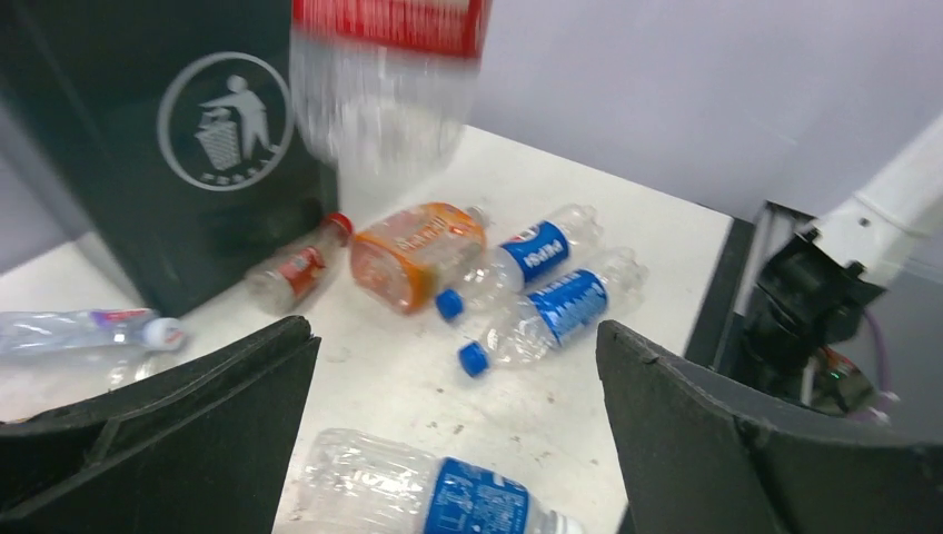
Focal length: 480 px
the orange bottle @ (417, 250) distance along gripper axis: 28.0 cm.
the orange bottle @ (417, 250) left-right relation to gripper: Left.
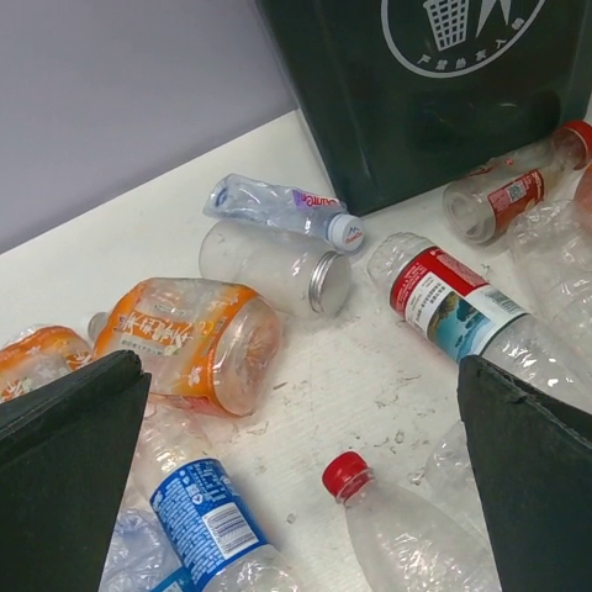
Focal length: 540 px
the bottle @ (278, 206) distance along gripper axis: 33.3 cm.
the bottle @ (278, 206) left-right relation to gripper: Left.
